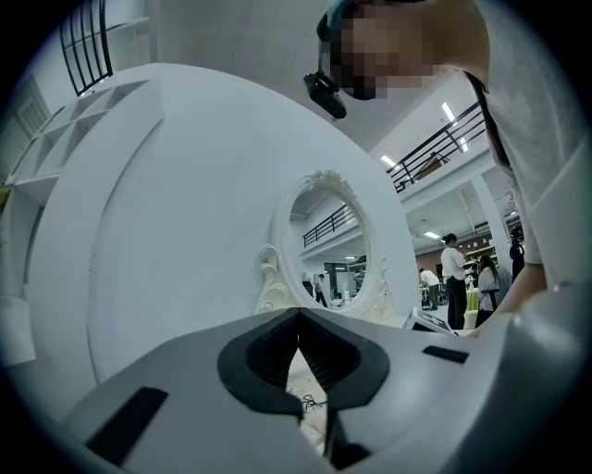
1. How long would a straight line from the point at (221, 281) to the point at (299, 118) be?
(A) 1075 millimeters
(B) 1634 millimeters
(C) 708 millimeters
A
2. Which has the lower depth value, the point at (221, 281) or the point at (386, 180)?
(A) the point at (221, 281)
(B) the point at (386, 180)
A
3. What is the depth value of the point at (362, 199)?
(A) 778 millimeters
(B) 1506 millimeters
A
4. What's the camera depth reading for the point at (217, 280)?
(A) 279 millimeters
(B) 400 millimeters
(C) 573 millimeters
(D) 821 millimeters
B
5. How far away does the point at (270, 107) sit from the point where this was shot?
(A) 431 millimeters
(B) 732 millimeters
B
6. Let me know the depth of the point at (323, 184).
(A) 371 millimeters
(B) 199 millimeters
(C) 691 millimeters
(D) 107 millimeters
C
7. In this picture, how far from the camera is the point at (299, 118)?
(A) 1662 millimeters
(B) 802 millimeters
B
